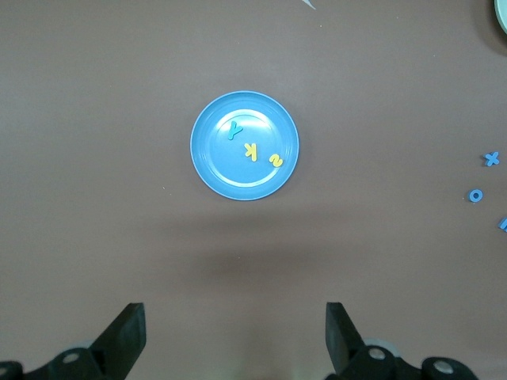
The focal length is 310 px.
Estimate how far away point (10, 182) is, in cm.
59.0
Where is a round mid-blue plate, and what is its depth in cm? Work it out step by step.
Location: (213, 161)
Endpoints: (190, 146), (299, 146)
Span in pixels = 299 - 190 = 109 px
Actual span: about 19.8 cm
Distance from the camera = focal length * actual span / span in pixels = 310 * 19.8 / 109 = 56.3 cm
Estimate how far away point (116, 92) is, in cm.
56.6
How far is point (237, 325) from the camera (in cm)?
63.5
